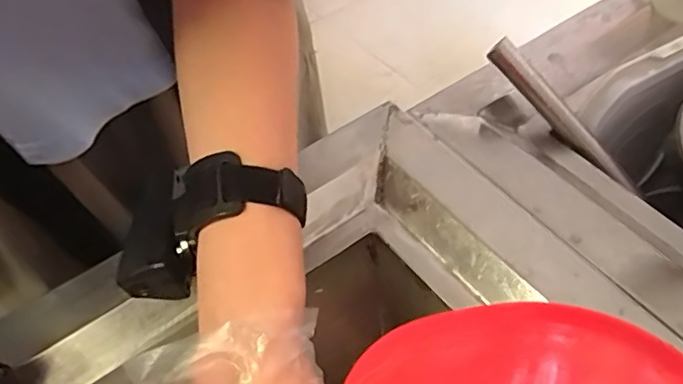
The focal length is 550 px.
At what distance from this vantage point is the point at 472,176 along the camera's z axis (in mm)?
401

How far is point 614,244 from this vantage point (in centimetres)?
35.1

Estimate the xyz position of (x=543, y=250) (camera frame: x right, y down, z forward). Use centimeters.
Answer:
(13.4, 3.9, 34.7)

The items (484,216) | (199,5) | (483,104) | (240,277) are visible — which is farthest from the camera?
(483,104)

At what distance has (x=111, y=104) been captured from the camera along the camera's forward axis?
0.418 m

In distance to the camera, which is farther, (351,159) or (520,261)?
(351,159)

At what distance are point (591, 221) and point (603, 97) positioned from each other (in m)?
0.127

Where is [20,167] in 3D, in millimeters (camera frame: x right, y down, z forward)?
(-218, -14, 425)

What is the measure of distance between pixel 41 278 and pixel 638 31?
59.1cm

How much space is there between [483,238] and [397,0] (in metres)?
1.864

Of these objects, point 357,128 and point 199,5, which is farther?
point 357,128

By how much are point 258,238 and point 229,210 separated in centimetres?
2.1

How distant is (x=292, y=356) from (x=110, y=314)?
0.172 m

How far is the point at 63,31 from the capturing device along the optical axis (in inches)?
14.96

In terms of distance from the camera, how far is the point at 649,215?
38.4cm

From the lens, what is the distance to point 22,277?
50.8 cm

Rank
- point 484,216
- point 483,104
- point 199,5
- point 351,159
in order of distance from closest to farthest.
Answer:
point 199,5 → point 484,216 → point 351,159 → point 483,104

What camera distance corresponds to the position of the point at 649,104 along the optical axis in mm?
552

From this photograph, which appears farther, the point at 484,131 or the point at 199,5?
the point at 484,131

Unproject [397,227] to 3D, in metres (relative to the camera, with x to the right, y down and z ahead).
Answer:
(0.042, 0.027, 0.394)

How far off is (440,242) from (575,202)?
0.103 m

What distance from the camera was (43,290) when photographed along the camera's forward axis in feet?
1.694

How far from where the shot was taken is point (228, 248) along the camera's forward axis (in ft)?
0.888
